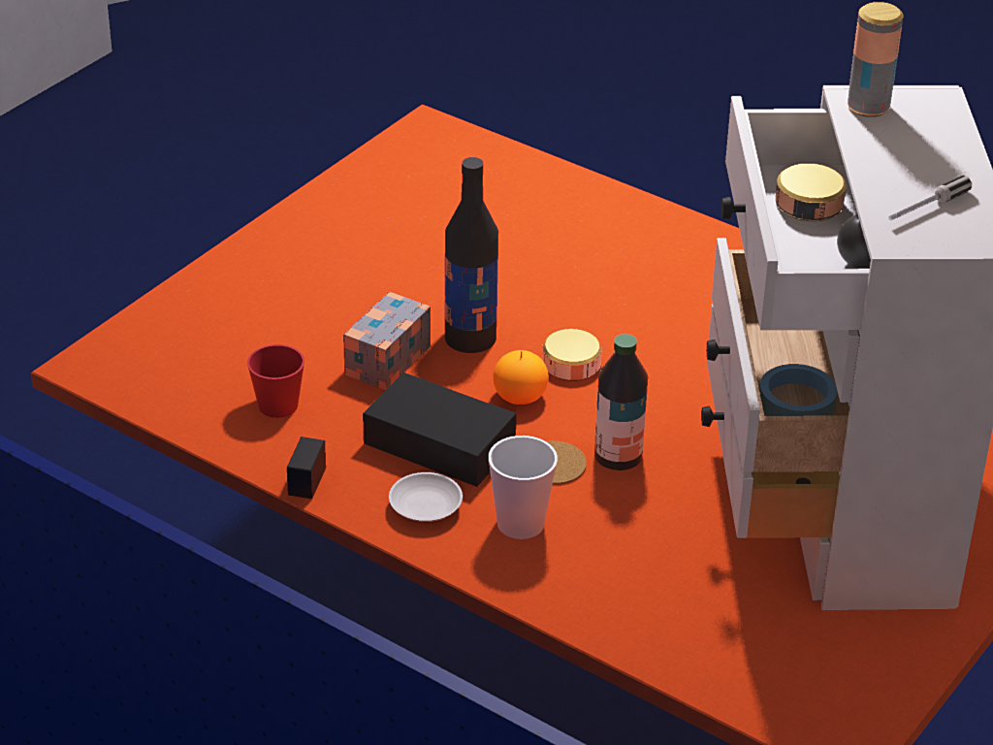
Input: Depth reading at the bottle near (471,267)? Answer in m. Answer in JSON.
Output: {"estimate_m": 3.20}
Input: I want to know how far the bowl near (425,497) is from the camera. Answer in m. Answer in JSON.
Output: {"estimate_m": 3.03}
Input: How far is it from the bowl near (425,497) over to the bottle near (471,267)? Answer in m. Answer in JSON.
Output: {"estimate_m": 0.36}
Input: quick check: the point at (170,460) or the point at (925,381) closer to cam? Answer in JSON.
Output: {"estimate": "point at (925,381)"}
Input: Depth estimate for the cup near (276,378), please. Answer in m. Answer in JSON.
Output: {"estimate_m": 3.11}
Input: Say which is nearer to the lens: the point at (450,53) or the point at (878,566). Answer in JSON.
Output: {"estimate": "point at (878,566)"}
